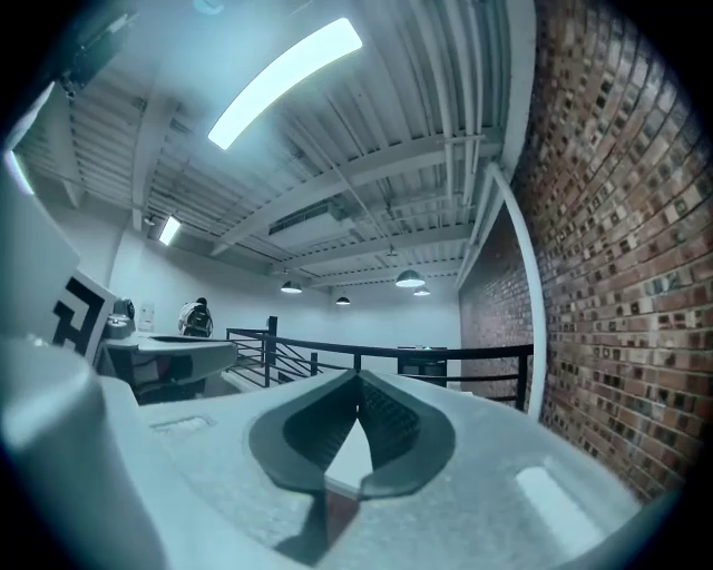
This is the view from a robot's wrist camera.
Q: Depth reading at point (479, 267)?
A: 2.76 m
Q: does point (431, 192) sit further than 1 m away from the lens
Answer yes or no.
A: Yes
Q: What is the true 3D distance from point (440, 241) to point (431, 192)?
A: 1.18 m
Q: Check: point (440, 241) nearer than 2 m to camera? Answer yes or no.
A: No
